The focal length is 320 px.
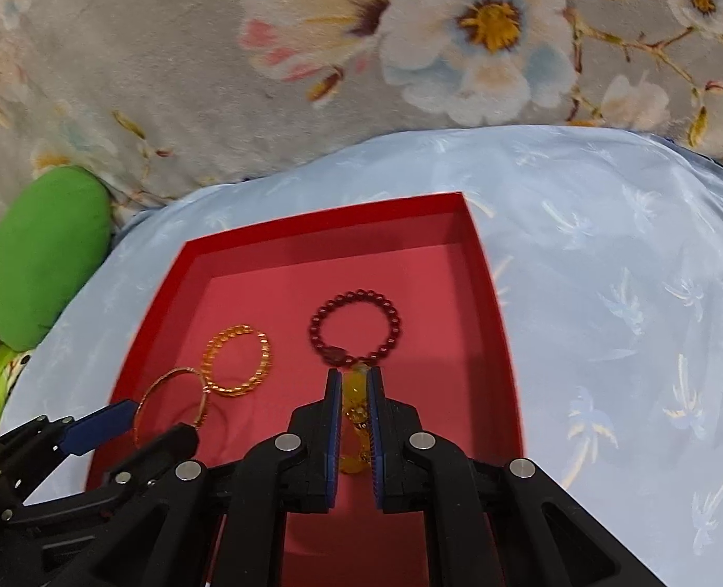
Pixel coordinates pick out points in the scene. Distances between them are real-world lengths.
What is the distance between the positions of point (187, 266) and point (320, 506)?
0.257 m

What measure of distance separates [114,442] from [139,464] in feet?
0.343

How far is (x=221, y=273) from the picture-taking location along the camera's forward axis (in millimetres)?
286

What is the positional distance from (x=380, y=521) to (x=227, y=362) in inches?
6.07

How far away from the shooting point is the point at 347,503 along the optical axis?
0.467 ft

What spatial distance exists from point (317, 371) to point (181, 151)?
0.388 meters

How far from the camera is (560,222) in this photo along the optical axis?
221mm

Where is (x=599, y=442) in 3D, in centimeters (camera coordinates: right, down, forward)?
(13.0, 8.0, 12.6)

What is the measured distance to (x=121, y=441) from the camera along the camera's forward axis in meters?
0.158

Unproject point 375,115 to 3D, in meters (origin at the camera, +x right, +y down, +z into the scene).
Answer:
(0.017, -0.213, 0.344)

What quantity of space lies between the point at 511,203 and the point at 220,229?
0.293 meters

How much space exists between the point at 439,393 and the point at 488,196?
0.167 metres

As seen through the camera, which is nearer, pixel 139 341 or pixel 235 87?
pixel 139 341

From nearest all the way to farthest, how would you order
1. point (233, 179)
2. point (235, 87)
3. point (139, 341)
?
point (139, 341) → point (235, 87) → point (233, 179)

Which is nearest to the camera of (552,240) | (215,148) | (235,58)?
(552,240)

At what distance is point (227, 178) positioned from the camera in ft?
1.407

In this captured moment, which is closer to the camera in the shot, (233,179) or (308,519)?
(308,519)

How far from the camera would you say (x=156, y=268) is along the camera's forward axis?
1.040 feet

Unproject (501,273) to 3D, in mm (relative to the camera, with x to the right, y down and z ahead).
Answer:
(99, -14, 213)

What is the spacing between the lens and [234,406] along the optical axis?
0.643ft

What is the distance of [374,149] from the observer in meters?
0.333

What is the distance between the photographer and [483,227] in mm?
240

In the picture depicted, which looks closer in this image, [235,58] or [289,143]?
[235,58]
